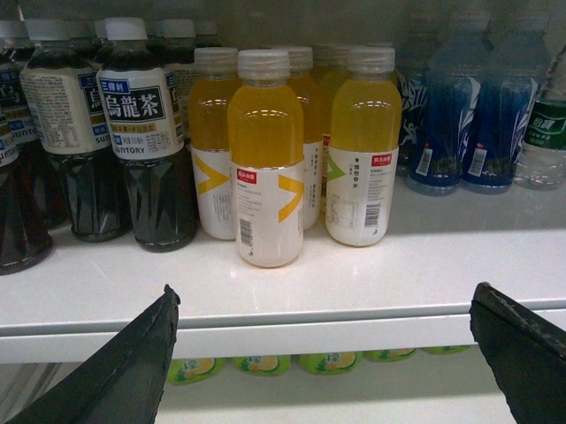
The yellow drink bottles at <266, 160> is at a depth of 0.28m.
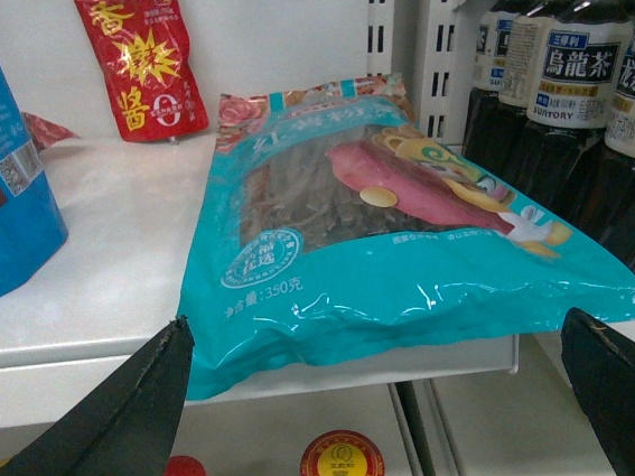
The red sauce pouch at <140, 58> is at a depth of 0.45m.
